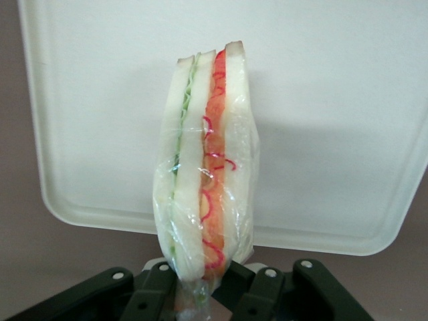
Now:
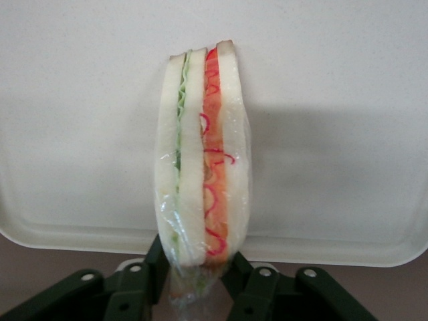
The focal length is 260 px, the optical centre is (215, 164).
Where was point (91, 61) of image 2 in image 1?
[141, 80]
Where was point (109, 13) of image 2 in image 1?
[160, 45]
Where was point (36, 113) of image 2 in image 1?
[92, 116]
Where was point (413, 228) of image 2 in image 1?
[383, 225]
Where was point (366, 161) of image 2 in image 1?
[348, 170]
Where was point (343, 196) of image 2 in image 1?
[329, 196]
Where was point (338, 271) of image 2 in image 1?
[324, 257]
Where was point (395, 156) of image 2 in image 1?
[371, 168]
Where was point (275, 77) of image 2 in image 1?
[282, 101]
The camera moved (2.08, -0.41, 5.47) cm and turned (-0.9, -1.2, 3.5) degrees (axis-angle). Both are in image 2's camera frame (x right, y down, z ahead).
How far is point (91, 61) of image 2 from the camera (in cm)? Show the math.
In image 1: (141, 80)
Lens distortion: small
Corrected for the turn = (141, 80) rotated by (0.9, 1.2, -3.5) degrees = (141, 80)
Shift in x = 141 - 91 = 50 px
Pixels from centre = 141 - 215 = -74 px
Depth = (focal length * move right - pixels from centre * move ahead) / shift = (260 * 2.08 - (-74) * 5.47) / 50 = (540.8 - (-404.78)) / 50 = 945.58 / 50 = 18.9 cm
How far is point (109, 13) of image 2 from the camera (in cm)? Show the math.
In image 1: (160, 45)
Lens distortion: small
Corrected for the turn = (160, 45) rotated by (0.9, 1.2, -3.5) degrees = (158, 44)
Shift in x = 158 - 109 = 49 px
Pixels from centre = 158 - 215 = -57 px
Depth = (focal length * move right - pixels from centre * move ahead) / shift = (260 * 2.08 - (-57) * 5.47) / 49 = (540.8 - (-311.79)) / 49 = 852.59 / 49 = 17.4 cm
